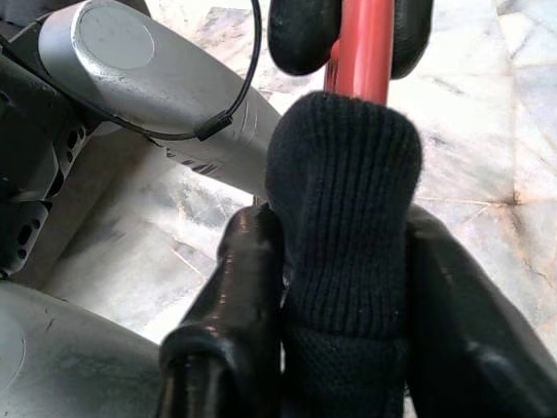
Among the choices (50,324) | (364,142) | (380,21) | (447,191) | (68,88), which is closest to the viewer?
(364,142)

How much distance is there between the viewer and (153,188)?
1058mm

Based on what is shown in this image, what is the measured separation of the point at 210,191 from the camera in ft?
3.329

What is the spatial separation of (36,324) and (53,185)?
104 millimetres

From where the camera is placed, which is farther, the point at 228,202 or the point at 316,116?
the point at 228,202

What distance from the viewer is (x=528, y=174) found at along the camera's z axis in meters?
0.864

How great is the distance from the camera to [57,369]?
0.235 metres

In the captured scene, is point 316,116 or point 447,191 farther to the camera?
point 447,191

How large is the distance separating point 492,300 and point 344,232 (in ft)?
0.082

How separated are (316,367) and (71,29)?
0.303 m

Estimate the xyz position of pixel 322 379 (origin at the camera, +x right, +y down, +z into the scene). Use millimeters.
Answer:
(7, 28, 67)

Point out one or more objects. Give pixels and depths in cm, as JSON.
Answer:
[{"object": "knit cloth", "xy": [344, 216], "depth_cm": 6.4}]

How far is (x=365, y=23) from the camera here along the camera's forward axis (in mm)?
82

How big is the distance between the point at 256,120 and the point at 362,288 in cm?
30.7

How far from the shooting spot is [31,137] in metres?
0.264

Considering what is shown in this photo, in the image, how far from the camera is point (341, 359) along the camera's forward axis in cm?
6.6

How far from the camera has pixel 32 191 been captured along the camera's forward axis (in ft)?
0.866

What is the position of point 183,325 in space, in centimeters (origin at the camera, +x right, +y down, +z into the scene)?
(-1.4, 1.8, 6.3)
